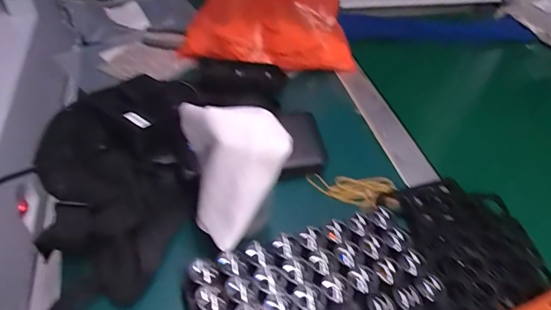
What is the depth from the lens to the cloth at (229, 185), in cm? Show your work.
Edge pixels: (231, 106), (231, 249)
Actual size across the view ≈ 11.9 cm
Size in pixels = 249 − 106 = 143 px
Focal length ≈ 400 px
Depth = focal length × actual size ÷ size in pixels = 400 × 11.9 ÷ 143 = 33.3 cm
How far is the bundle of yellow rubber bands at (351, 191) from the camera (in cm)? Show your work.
Edge pixels: (312, 185), (397, 189)
Actual size across the view ≈ 9.1 cm
Size in pixels = √((397 − 312)² + (189 − 185)²) = 85 px
Depth = focal length × actual size ÷ size in pixels = 400 × 9.1 ÷ 85 = 42.8 cm
